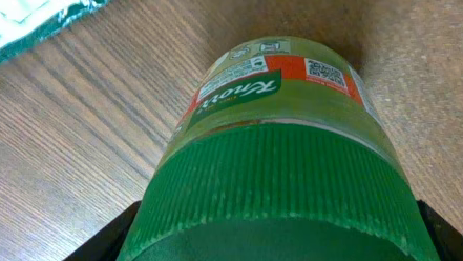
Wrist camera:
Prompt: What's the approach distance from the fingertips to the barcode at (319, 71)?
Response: Only counting the approach direction, the barcode at (319, 71) is forward of the fingertip plane by 2.0 centimetres.

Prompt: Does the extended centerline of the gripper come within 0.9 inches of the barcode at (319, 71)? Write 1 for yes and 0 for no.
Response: 0

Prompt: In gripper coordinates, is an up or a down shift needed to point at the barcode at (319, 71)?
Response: In the tool frame, the vertical direction toward the barcode at (319, 71) is up.

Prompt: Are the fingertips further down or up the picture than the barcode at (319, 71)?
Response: In the picture, the fingertips appear further down.

